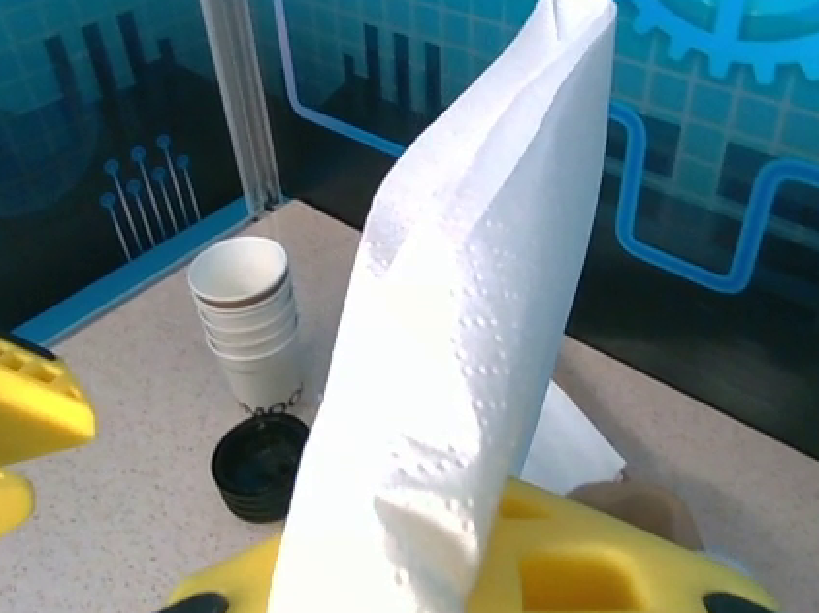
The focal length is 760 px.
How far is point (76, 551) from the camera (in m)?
0.654
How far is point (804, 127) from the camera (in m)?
0.579
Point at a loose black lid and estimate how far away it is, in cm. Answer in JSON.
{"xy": [259, 462], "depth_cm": 68.3}
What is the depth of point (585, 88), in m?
0.110
